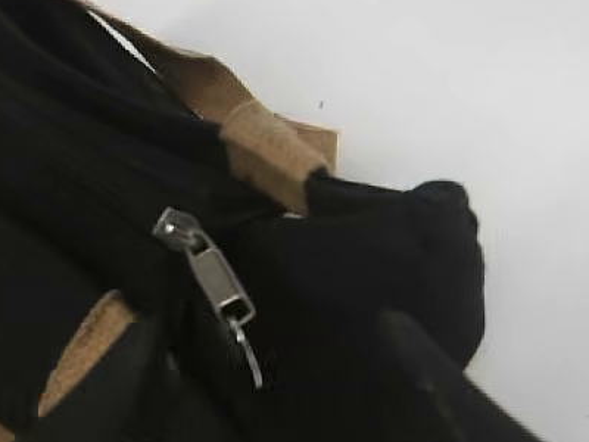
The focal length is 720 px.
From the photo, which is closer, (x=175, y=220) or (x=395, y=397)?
(x=395, y=397)

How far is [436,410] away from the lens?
89 millimetres

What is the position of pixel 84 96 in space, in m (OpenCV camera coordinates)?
(-0.052, -0.031, 0.178)

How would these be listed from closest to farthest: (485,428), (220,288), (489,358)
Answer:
1. (485,428)
2. (220,288)
3. (489,358)

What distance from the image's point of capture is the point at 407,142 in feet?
1.147

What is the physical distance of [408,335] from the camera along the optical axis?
11.0 centimetres

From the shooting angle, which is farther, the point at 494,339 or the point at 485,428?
the point at 494,339

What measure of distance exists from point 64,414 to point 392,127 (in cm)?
28.7

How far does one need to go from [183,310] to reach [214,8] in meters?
0.267

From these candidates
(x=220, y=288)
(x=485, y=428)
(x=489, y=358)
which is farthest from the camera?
(x=489, y=358)

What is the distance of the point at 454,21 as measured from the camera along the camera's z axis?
1.224 ft

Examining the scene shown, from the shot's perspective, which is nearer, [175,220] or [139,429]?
[139,429]

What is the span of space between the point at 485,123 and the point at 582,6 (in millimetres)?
82

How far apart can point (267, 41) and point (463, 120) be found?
0.110 metres

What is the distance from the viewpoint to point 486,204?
1.099 ft

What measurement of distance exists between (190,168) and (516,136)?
8.68 inches

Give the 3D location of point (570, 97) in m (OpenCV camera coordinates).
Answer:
(0.131, -0.059, 0.350)

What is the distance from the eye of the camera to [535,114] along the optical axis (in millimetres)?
348

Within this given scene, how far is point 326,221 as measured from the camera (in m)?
0.163

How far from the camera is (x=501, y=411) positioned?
8.9 cm

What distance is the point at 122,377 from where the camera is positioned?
0.095 meters

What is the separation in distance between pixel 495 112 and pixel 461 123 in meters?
0.017

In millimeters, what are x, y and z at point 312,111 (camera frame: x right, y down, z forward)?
(9, -55, 362)
